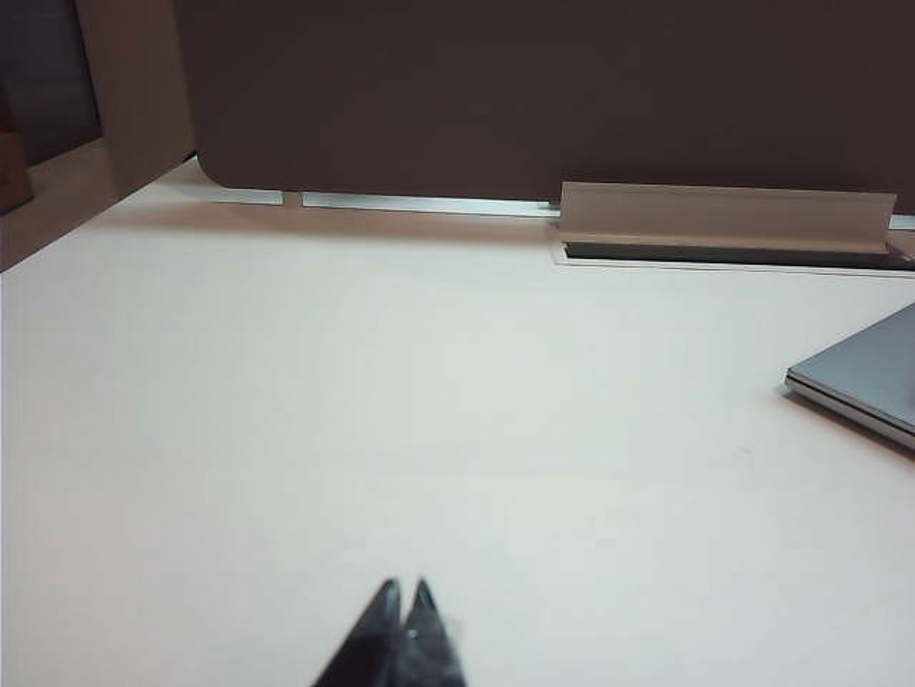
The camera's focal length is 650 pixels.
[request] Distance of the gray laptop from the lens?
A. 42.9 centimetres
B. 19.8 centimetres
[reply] A. 42.9 centimetres
